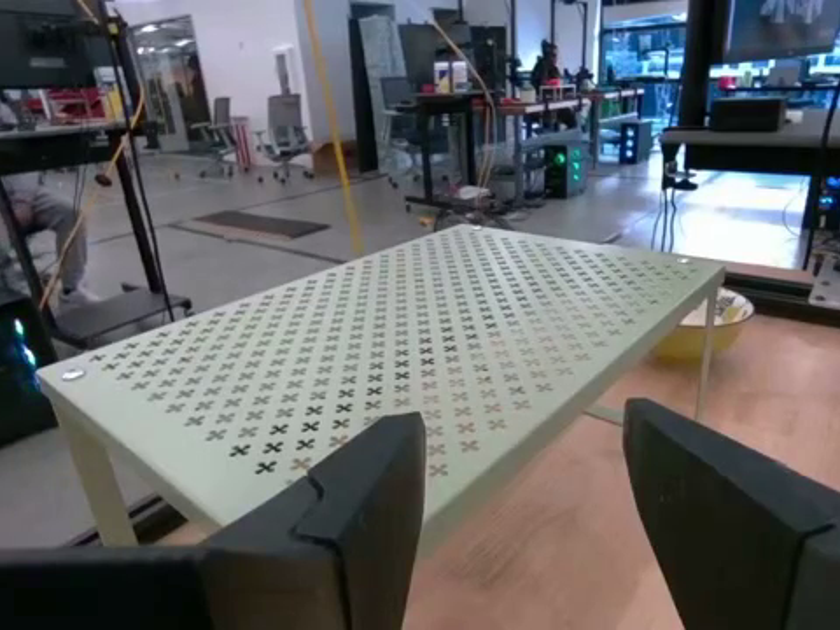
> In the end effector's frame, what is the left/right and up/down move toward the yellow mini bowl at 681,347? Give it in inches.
Right 7.0 in, then down 5.3 in
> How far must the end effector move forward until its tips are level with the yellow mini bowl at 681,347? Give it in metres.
0.365 m
